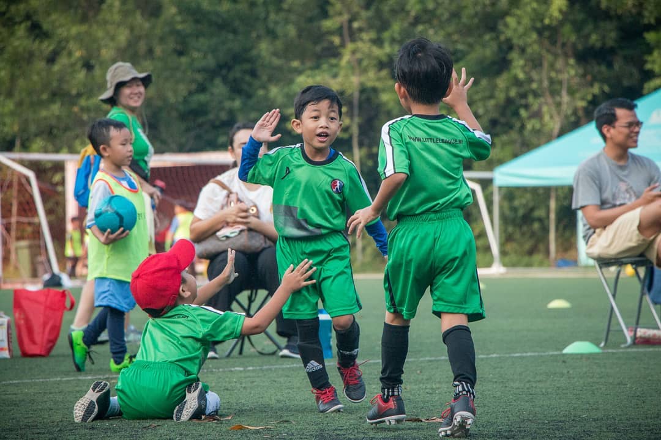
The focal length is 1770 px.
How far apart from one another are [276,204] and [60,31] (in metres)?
49.8

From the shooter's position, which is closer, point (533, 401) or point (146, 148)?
point (533, 401)

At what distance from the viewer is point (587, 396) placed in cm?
868

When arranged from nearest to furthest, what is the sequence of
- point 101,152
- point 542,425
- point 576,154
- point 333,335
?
point 542,425 < point 101,152 < point 333,335 < point 576,154

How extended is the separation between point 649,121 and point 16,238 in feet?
51.4

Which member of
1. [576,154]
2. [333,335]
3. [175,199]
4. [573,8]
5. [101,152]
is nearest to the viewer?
[101,152]

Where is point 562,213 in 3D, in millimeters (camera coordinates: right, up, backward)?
(6508, 180, -49562)

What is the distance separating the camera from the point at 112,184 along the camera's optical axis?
12.0m

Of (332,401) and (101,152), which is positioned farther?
(101,152)

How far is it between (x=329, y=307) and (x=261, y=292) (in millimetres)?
19849

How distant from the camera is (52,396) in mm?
9453

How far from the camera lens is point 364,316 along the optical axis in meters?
19.5

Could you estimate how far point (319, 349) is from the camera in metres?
8.45

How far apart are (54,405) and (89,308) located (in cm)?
405

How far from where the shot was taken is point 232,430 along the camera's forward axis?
283 inches

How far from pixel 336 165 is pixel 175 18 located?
2066 inches

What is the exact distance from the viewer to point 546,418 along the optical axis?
7.53 meters

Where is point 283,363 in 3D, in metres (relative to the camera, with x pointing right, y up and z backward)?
(-0.33, -0.99, -12.23)

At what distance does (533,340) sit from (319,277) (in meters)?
6.06

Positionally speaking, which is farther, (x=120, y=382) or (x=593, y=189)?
(x=593, y=189)

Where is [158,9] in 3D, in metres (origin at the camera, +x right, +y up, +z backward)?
(-5.99, 7.36, -61.72)

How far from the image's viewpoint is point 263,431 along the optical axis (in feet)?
23.4

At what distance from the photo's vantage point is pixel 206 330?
25.7 ft
